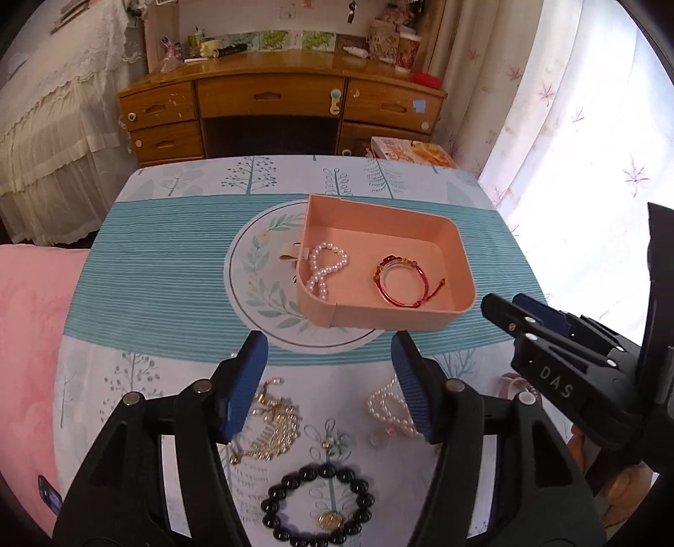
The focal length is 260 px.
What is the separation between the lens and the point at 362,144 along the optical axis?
84.6 cm

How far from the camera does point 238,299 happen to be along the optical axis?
0.24m

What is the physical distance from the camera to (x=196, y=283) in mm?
248

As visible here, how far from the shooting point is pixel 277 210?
12.65 inches

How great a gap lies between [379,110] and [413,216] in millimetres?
642

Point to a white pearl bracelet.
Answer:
[324,269]

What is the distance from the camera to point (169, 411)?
0.204 feet

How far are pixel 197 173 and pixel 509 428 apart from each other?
17.73 inches

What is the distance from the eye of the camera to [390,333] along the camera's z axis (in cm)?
24.1

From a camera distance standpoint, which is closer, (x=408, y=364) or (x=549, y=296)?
(x=408, y=364)

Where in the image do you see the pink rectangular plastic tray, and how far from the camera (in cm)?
(391, 314), 21.1 cm

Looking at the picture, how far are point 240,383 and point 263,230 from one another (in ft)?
0.78

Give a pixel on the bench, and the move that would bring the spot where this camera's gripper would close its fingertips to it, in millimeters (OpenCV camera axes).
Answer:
[160, 274], offset (-191, -23, 116)

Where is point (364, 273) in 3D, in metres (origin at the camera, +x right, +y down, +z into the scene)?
(0.036, 0.010, 0.276)

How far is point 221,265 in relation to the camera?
26.5 cm

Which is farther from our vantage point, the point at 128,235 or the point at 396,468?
the point at 128,235

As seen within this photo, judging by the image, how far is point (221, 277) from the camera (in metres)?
0.26

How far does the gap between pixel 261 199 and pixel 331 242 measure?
117 mm

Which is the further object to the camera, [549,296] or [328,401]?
[549,296]

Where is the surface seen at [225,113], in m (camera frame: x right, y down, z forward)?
(-0.352, -0.504, 0.712)
